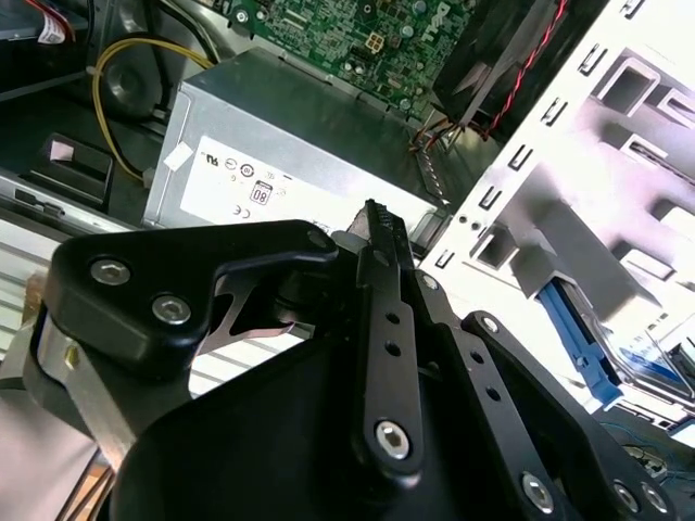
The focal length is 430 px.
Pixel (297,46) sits 306 millimetres from the camera.
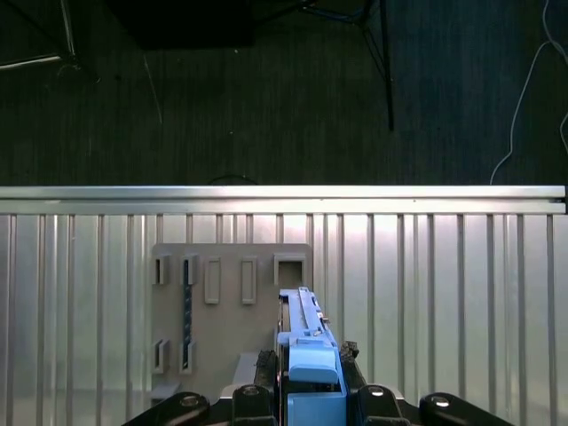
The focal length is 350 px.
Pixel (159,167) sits 1289 millimetres from the camera.
